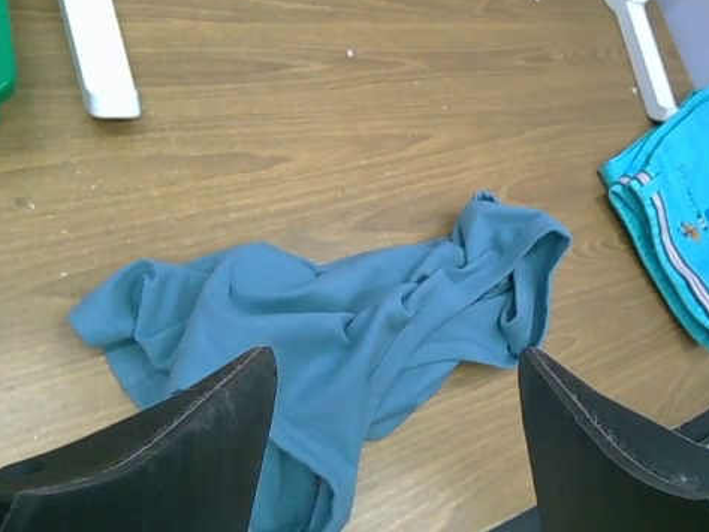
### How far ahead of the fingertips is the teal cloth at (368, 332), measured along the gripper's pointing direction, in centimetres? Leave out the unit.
13.7

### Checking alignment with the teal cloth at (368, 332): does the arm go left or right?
left

